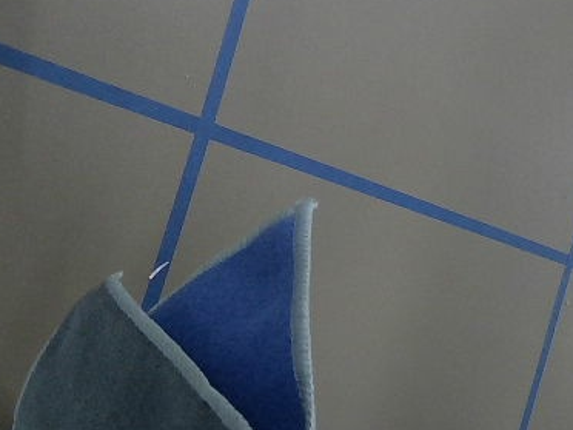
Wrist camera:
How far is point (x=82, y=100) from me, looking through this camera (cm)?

38.7 centimeters

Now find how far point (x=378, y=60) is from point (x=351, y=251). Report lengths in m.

0.135 meters

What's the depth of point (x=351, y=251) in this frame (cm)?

50.9 centimeters

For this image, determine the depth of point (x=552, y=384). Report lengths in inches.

26.3 inches

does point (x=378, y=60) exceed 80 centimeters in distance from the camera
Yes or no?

no

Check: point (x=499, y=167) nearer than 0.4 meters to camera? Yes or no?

no

